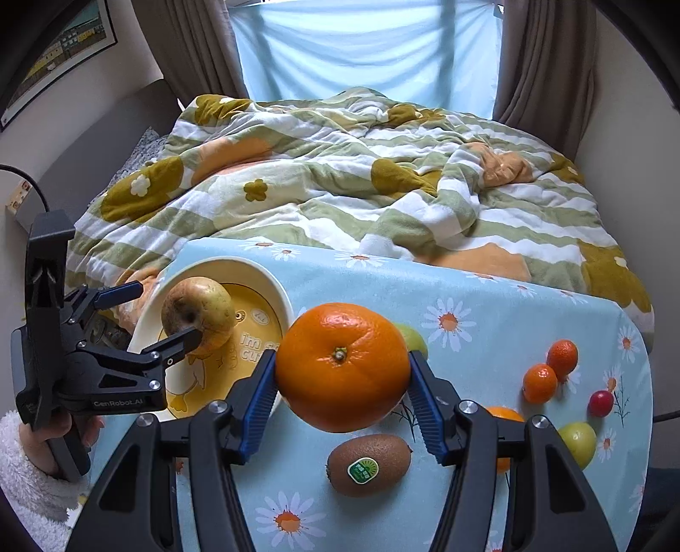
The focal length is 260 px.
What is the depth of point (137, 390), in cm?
10.4
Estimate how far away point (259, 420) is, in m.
0.081
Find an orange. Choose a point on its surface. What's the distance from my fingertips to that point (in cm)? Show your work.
Where the fingertips would meet: at (342, 362), depth ≈ 12.9 cm
Orange: at (342, 365), depth ≈ 9.2 cm
Ahead = object depth - fingertip depth = 9.2 - 12.9 = -3.7 cm
Right of the fingertips ≈ 0.0 cm
Down from the fingertips ≈ -0.9 cm
Total distance = sqrt(ahead^2 + right^2 + down^2) = sqrt((-3.7)^2 + 0.0^2 + (-0.9)^2) = 3.8 cm
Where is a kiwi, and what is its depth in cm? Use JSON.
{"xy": [369, 465], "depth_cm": 15.3}
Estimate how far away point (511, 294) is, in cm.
24.3
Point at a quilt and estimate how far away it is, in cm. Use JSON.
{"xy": [340, 187], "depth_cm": 61.0}
